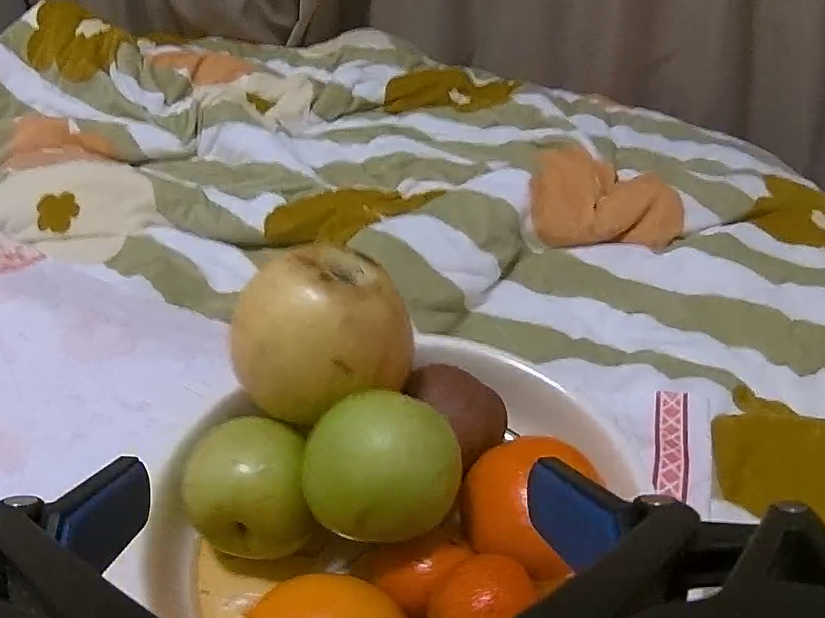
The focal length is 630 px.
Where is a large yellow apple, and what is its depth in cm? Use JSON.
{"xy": [320, 332], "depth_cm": 21.3}
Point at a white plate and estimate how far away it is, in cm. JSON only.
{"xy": [567, 397], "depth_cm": 25.2}
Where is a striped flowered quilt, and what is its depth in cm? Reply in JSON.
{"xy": [491, 204], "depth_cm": 69.4}
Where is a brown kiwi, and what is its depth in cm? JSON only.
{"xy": [463, 399], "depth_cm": 24.3}
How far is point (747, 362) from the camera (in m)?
0.532
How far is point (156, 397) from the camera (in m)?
0.309
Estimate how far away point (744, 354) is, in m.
0.541
